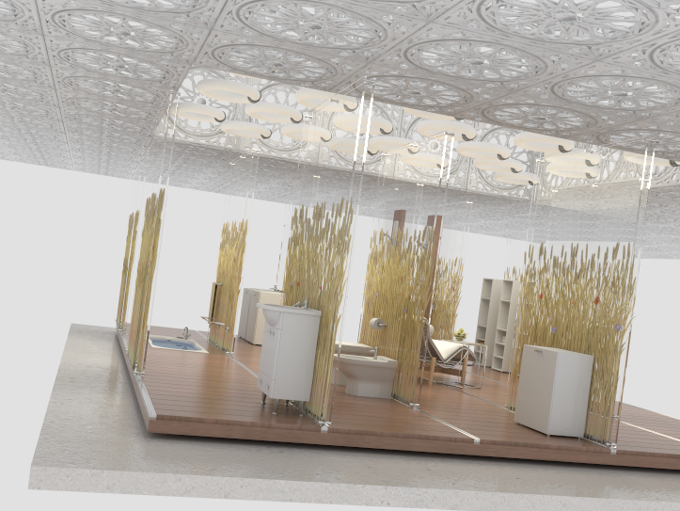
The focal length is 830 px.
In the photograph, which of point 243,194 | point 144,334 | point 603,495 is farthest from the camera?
point 243,194

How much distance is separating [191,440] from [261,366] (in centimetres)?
113

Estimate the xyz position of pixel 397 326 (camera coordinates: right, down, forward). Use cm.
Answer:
(57, 71, 834)

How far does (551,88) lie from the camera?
6584 mm

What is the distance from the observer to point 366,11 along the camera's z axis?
536 centimetres

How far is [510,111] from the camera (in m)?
7.53

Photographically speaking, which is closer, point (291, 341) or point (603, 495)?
point (603, 495)

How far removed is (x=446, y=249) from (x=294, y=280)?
6.59 meters

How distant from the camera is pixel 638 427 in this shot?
845 cm

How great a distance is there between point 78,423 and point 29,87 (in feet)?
16.0

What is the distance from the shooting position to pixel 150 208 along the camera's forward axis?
8.34 m

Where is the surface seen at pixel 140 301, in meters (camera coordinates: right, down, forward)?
(-1.89, 0.44, 7.91)

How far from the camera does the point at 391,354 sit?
838 cm

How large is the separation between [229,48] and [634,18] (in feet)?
10.3

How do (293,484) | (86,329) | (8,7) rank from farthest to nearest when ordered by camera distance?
(86,329) → (8,7) → (293,484)

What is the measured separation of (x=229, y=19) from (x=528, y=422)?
14.0 ft

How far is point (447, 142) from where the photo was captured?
794cm

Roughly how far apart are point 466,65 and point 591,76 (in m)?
0.90

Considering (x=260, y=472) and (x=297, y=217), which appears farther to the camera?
(x=297, y=217)

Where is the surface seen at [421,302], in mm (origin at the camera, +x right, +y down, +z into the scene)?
(768, 442, 7813)

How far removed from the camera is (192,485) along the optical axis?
4882 mm

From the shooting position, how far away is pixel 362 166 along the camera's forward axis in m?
6.19

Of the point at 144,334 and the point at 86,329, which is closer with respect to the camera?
the point at 144,334
